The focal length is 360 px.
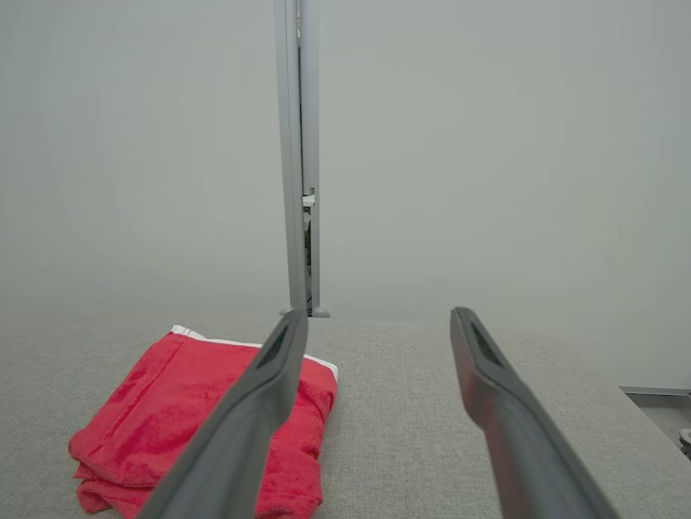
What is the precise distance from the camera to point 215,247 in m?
0.75

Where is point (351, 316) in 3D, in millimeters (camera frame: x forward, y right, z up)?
(792, 15, -127)

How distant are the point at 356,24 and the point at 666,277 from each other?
2.674 ft

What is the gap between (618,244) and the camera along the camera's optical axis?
69.2cm

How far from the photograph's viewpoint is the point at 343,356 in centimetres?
40.4

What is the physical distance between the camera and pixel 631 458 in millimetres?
274

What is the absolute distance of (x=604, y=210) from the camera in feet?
2.21

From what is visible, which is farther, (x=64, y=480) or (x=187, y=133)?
(x=187, y=133)

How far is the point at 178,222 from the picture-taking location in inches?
28.90

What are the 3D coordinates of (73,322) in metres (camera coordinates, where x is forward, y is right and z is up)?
(0.477, -0.350, -0.081)

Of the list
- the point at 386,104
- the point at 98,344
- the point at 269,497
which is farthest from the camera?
the point at 386,104

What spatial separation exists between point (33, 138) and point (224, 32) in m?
0.42

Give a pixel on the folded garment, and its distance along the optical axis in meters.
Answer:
(187, 419), 0.256 meters

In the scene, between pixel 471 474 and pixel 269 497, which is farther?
pixel 471 474

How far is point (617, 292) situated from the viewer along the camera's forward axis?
726mm

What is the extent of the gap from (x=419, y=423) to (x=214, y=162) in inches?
23.43

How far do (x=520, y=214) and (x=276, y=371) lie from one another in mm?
718

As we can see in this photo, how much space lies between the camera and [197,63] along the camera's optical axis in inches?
25.17
